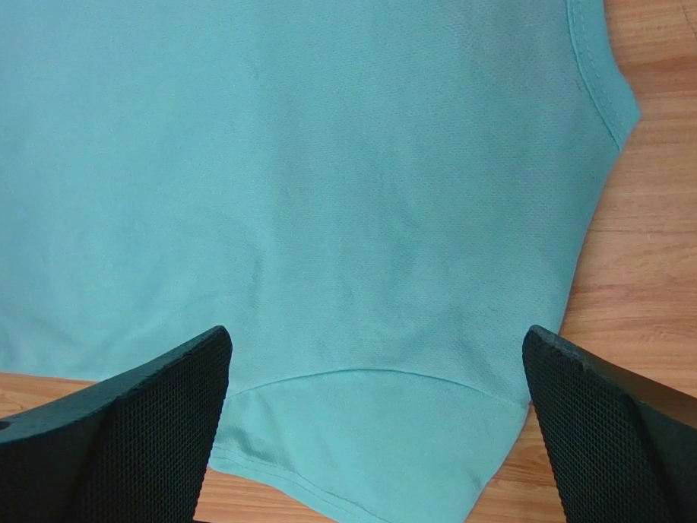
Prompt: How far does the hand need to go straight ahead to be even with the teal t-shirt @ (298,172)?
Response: about 11.4 centimeters

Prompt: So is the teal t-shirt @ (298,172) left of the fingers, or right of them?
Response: left

